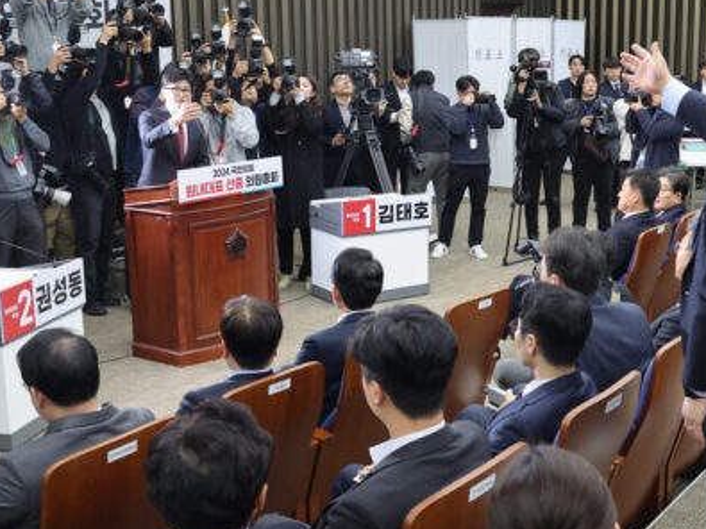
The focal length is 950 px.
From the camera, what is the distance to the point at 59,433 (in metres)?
2.21

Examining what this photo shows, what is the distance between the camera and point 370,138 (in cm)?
666

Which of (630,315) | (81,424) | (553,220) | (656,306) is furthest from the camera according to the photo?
(553,220)

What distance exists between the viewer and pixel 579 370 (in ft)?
8.34

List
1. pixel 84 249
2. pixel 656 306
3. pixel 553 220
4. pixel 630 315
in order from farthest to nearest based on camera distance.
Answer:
pixel 553 220 → pixel 84 249 → pixel 656 306 → pixel 630 315

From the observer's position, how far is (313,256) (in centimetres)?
612

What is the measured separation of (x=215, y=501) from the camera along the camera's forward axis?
1470mm

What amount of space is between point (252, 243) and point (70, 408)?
2.82 m

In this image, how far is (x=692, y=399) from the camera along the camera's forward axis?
1.84 meters

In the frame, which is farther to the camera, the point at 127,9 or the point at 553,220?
the point at 553,220

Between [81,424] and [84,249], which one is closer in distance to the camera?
[81,424]

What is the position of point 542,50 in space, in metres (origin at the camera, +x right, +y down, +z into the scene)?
(2.12, -2.39, 10.55)

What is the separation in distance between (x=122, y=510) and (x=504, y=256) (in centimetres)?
524

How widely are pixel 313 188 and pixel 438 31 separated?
4505 mm

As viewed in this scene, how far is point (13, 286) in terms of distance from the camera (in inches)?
148

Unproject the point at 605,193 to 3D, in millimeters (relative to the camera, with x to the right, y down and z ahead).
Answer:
(2038, -571, 7575)

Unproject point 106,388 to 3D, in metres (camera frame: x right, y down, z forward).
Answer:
(-1.17, 0.59, 4.55)

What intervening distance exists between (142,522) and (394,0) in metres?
8.68

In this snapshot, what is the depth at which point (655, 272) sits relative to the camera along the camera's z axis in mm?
4406

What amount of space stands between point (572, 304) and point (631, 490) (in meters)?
0.65

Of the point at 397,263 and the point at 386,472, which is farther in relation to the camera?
the point at 397,263

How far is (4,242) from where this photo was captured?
4.85 metres

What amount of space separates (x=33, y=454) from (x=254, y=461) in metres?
0.80
